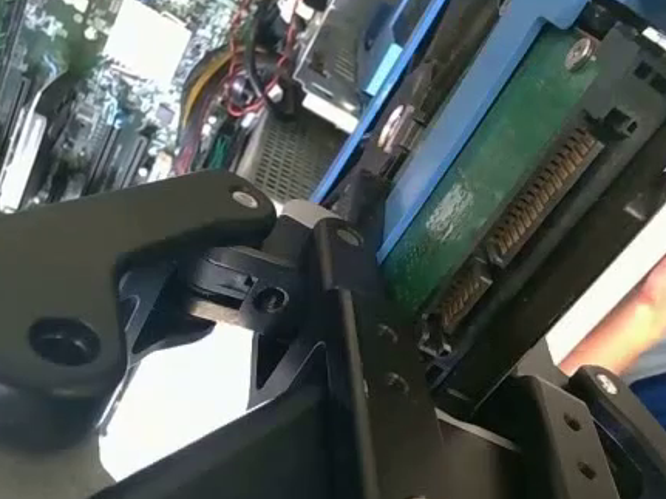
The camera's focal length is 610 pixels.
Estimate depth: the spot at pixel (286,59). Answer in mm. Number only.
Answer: 366
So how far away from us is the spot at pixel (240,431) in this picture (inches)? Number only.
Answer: 3
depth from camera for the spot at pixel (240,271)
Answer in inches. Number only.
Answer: 4
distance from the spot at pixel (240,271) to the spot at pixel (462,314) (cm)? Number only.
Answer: 4
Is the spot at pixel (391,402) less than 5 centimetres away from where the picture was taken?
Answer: No.
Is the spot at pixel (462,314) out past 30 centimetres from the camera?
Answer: No.
